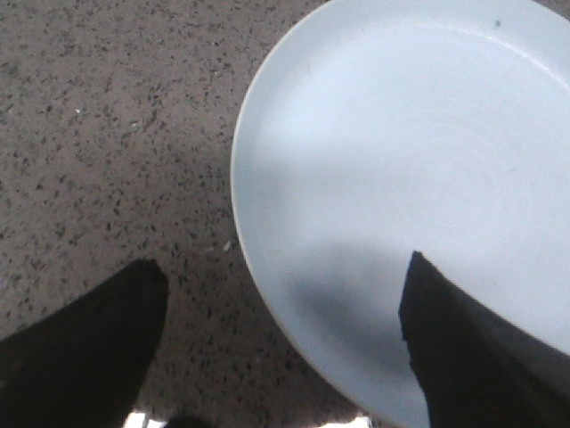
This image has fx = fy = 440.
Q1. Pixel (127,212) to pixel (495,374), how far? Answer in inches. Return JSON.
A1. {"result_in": 6}

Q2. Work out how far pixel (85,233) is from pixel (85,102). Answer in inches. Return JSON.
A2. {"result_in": 2}

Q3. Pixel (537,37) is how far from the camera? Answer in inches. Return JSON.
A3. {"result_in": 9}

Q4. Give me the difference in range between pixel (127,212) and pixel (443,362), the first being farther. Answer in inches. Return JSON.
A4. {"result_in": 3}

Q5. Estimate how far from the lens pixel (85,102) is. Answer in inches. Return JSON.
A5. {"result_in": 7}

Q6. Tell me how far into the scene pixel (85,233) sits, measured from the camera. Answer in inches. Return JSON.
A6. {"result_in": 7}

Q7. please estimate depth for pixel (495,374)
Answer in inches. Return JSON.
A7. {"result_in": 3}

